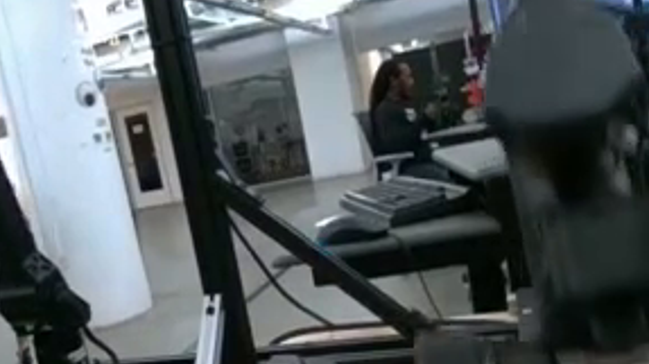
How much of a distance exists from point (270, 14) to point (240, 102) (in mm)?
639

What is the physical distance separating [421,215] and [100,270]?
265.4 cm

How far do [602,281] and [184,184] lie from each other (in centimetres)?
51.3

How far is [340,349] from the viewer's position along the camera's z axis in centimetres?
78.6

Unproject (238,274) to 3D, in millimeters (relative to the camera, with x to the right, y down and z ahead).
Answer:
(-94, 100, 780)

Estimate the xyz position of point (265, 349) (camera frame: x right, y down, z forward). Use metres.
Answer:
(-0.069, 0.195, 0.837)

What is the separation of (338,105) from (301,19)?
2.093 feet

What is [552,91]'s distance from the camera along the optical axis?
1.093ft

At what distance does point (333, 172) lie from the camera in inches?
204.18

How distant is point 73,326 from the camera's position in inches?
33.08

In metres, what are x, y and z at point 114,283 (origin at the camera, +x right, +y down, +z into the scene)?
(-1.049, 0.504, 3.524)

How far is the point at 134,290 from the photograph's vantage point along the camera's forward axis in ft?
11.665

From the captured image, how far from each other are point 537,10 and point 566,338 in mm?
149

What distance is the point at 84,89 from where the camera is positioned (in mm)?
3511

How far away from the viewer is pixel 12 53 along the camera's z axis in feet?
11.241

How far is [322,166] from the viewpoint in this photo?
17.062ft

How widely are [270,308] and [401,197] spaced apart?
456mm

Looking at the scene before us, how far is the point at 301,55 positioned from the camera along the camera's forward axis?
5.166m
